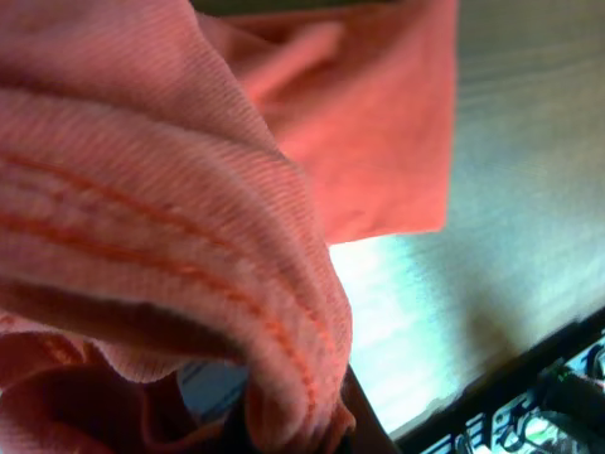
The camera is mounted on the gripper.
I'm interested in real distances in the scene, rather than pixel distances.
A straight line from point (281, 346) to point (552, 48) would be 0.365 meters long.
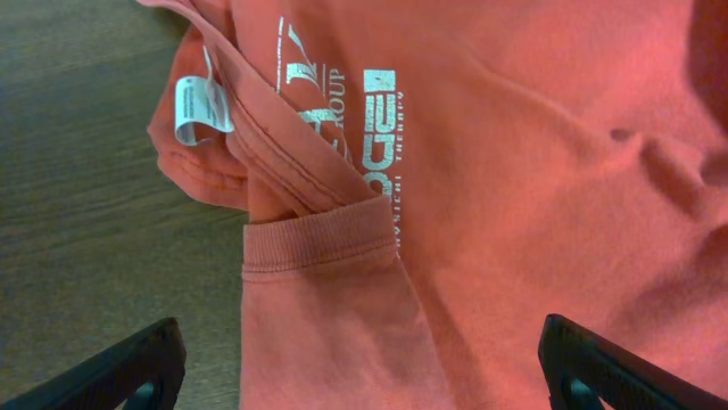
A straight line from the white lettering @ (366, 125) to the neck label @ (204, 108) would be 0.074 meters long.
